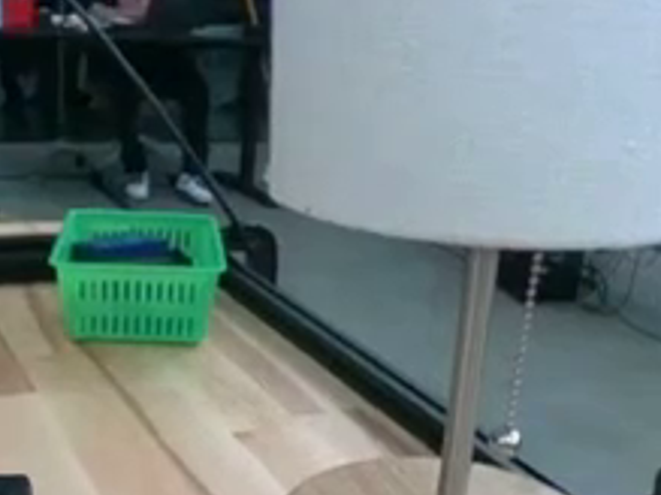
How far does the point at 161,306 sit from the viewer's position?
63.8 centimetres

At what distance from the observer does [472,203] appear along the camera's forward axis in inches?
10.90

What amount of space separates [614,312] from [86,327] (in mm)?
3291

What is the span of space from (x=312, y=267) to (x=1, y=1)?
1.774 meters

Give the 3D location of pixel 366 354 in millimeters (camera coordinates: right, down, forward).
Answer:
(22, 69, 629)

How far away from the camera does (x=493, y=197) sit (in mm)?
276

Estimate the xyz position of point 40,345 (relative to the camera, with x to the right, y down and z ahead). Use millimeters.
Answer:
(-189, 64, 629)

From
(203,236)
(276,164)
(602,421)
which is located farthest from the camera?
(602,421)

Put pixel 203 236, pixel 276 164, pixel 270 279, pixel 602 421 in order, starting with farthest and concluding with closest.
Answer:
pixel 602 421 → pixel 270 279 → pixel 203 236 → pixel 276 164

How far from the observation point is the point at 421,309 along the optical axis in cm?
348.0

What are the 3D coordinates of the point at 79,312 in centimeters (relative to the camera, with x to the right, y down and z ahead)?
(-16.4, 4.3, 63.6)

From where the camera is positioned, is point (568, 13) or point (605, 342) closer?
point (568, 13)

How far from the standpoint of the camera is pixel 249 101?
4.849 meters

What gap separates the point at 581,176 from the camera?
0.276 m

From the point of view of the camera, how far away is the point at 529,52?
0.882ft

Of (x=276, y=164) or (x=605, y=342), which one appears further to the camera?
(x=605, y=342)

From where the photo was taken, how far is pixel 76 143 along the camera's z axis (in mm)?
4838

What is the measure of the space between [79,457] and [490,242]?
0.291 metres

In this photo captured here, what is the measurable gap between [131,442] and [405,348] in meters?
2.638

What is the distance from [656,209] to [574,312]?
347.4 centimetres

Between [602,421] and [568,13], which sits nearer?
[568,13]

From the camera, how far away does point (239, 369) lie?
621 millimetres

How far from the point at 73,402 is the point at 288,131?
30.0 centimetres
